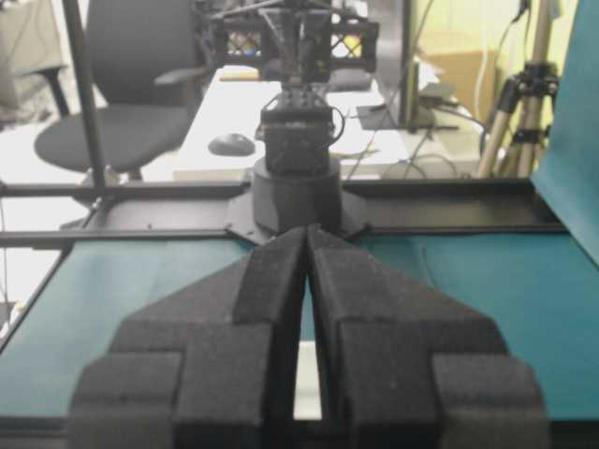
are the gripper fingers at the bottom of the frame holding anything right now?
No, they don't appear to be holding anything.

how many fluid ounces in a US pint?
There are 16 US fluid ounces in a US pint.

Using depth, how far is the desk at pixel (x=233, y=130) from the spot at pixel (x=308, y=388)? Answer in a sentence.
I get 94.2 cm.

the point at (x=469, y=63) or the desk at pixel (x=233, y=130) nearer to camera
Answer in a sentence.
It looks like the desk at pixel (x=233, y=130) is nearer.

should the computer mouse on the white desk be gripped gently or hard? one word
Gently

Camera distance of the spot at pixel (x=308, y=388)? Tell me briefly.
Roughly 57.5 cm from the viewpoint.

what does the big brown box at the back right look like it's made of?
It looks like cardboard.

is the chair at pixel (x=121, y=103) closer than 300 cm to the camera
Yep.

